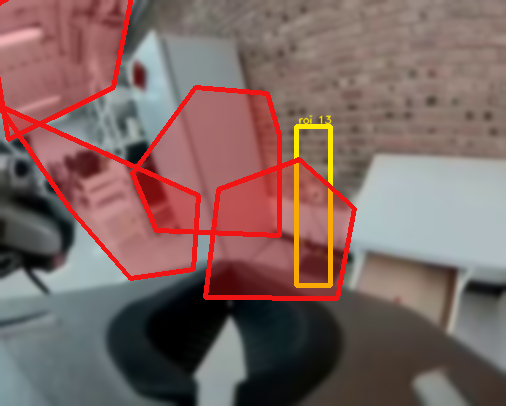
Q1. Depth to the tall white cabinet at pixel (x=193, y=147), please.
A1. 35.9 inches.

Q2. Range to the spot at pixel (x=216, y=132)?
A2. 39.3 inches.

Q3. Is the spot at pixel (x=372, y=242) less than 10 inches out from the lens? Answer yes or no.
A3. No.

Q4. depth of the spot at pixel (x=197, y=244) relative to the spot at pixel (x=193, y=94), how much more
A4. 22.5 inches.

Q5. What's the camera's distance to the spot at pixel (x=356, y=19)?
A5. 22.8 inches.

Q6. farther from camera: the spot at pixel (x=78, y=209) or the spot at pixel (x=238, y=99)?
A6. The spot at pixel (x=78, y=209).

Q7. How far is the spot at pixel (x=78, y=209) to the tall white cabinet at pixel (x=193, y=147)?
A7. 154.3 inches.

